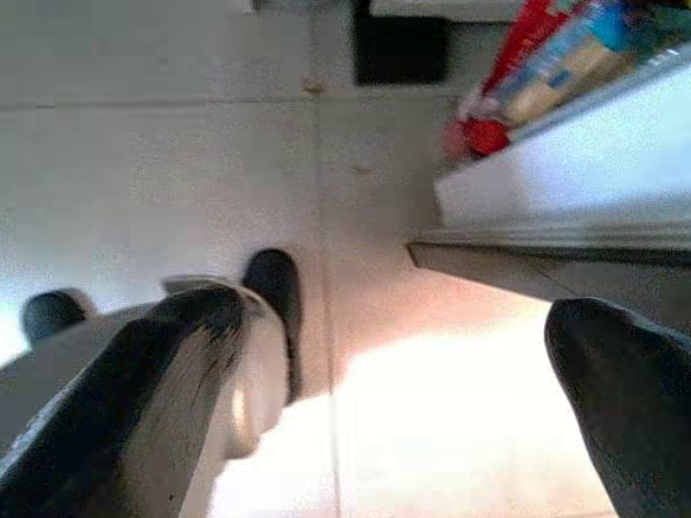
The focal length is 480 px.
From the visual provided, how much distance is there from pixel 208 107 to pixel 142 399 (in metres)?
0.582

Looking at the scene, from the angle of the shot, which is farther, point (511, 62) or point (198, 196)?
point (198, 196)

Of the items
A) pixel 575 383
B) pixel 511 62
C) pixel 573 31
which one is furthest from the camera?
pixel 511 62

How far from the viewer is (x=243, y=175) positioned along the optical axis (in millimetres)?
601

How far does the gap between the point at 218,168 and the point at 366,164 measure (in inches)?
7.28

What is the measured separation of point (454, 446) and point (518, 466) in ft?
0.318

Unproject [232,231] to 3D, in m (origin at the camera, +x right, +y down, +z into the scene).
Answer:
(-0.142, -0.035, 0.605)

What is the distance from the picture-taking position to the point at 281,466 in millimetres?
637

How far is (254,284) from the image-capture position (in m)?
0.550

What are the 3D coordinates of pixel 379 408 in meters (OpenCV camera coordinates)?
(0.045, 0.200, 0.640)

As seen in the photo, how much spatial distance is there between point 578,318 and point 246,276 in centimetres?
51.3

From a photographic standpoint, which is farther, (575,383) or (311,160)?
(311,160)

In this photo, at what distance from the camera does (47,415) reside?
0.201ft

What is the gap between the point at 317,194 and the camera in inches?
24.07

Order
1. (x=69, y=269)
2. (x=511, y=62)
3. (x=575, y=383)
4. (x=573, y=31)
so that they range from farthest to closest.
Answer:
(x=69, y=269) → (x=511, y=62) → (x=573, y=31) → (x=575, y=383)

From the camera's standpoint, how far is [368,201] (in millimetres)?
617

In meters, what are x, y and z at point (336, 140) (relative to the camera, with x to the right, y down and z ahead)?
(-0.011, -0.151, 0.608)

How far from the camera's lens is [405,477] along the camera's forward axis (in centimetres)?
64.9

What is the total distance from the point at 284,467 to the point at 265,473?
26mm

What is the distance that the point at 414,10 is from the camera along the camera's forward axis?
57.2 centimetres

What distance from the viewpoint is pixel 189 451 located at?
0.081 meters

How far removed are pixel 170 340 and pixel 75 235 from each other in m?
0.607

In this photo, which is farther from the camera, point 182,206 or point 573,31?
point 182,206
